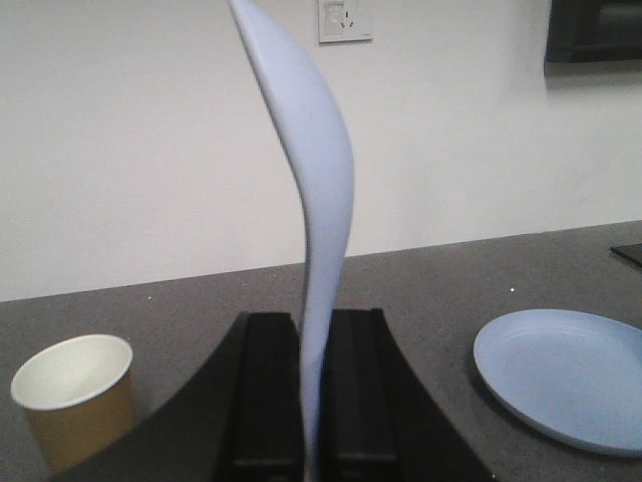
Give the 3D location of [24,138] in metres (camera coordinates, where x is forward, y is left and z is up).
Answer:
(0.710, 0.399, 0.119)

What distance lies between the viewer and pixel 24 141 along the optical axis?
71.2 centimetres

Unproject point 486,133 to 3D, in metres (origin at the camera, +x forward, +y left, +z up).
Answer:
(0.845, -0.304, 0.150)

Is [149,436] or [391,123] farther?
[391,123]

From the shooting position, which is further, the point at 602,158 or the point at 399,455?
the point at 602,158

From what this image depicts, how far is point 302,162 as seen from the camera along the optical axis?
0.09m

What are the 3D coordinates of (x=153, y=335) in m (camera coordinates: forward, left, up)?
(0.666, 0.204, -0.152)

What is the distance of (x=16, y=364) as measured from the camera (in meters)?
0.62

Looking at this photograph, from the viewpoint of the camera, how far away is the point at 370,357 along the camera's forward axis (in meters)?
0.10

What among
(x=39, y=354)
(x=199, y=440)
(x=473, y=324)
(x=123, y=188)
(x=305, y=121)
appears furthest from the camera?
(x=123, y=188)

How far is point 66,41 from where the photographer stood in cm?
68.1

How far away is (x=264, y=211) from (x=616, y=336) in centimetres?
51.4

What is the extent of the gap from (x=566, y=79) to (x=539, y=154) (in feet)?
0.42

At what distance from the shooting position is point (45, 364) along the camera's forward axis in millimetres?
415

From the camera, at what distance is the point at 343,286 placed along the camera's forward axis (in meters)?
0.77

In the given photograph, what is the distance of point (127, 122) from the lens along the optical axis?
2.394 ft

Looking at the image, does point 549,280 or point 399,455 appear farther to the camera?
point 549,280

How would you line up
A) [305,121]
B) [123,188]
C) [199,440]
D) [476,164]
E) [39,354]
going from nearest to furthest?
[199,440] < [305,121] < [39,354] < [123,188] < [476,164]

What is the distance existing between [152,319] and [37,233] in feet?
0.76

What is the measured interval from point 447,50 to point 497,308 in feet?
1.32

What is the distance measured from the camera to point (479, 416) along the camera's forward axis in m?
0.50

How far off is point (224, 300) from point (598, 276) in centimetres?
57.1

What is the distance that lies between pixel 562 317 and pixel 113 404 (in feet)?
1.71
